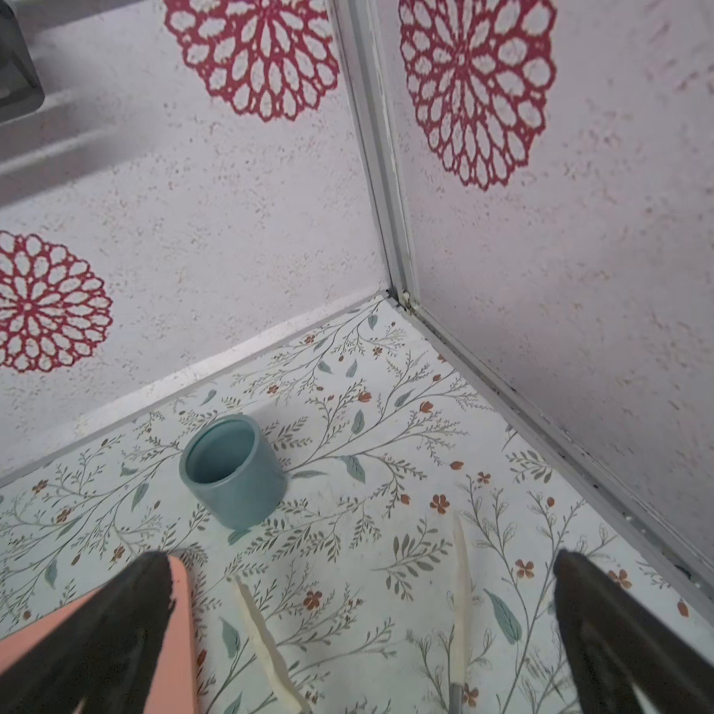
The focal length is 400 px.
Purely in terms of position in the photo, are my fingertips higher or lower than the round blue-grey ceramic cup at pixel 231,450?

The fingertips are lower in the photo.

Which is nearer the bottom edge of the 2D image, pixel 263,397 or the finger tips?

The finger tips are closer to the bottom edge than pixel 263,397.

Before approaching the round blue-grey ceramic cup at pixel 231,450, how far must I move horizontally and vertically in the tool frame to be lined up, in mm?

It's 127 millimeters left and 175 millimeters down in the gripper's frame.

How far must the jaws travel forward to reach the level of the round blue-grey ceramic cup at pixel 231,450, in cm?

About 24.9 centimeters, forward only.

